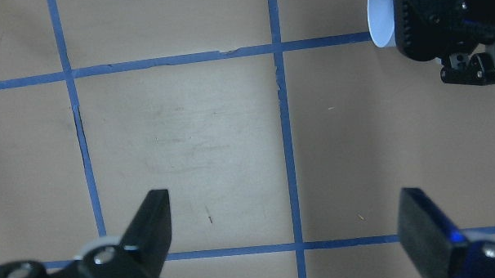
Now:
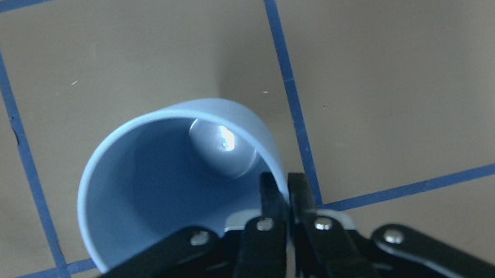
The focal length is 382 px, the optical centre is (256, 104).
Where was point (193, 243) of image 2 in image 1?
on the gripper
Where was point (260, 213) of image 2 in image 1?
on the gripper
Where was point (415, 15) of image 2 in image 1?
out of view
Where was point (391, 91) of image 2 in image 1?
out of view
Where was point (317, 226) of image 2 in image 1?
on the gripper
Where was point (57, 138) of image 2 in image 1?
out of view
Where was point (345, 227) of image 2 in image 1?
on the gripper
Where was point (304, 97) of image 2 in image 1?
out of view
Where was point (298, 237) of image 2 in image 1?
on the gripper
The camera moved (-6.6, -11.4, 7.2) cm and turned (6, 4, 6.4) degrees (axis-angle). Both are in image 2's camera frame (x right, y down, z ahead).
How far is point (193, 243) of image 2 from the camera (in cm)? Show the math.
Match in image 1: it moves with the camera, so can't triangulate
Estimated depth ≈ 10.5 cm
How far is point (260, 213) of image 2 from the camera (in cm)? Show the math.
Match in image 1: it moves with the camera, so can't triangulate
Estimated depth ≈ 12.2 cm
